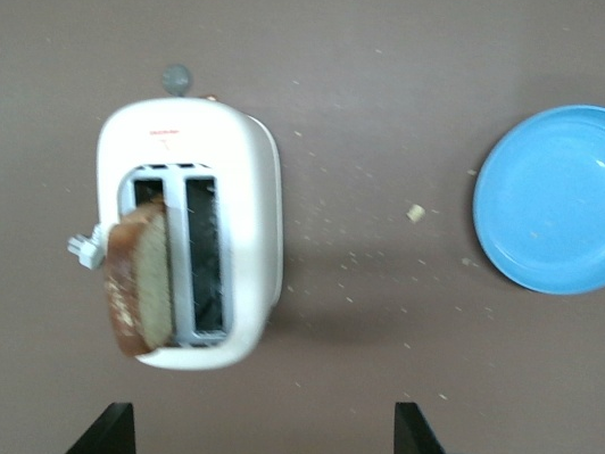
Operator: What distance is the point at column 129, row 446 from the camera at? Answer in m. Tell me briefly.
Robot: 0.141 meters or so.
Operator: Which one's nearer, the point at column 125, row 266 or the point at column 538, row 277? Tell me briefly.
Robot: The closer one is the point at column 125, row 266.
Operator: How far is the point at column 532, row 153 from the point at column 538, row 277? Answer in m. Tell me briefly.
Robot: About 0.137 meters apart.
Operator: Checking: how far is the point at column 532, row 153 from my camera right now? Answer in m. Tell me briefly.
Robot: The camera is 0.474 meters from the point at column 532, row 153.
